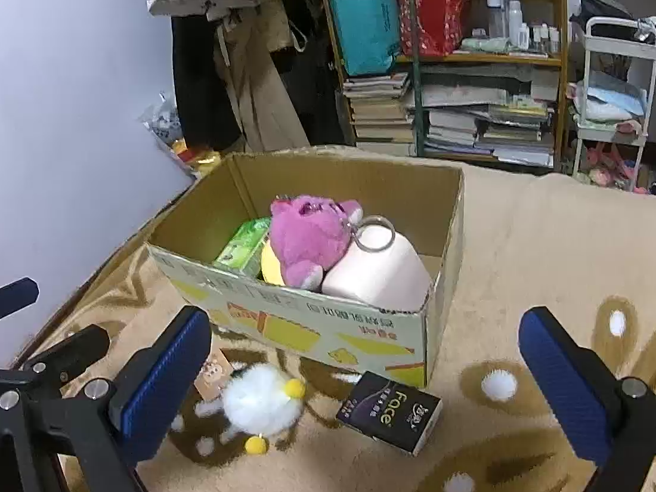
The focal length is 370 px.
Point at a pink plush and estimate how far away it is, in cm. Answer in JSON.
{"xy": [313, 238], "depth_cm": 21.0}
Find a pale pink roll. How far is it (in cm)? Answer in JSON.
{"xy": [379, 277], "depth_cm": 21.1}
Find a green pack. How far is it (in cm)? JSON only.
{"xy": [242, 248], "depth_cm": 35.3}
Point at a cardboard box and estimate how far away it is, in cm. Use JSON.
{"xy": [319, 333], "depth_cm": 24.8}
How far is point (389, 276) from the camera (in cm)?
21.5
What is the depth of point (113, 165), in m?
1.033
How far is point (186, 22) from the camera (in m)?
0.907
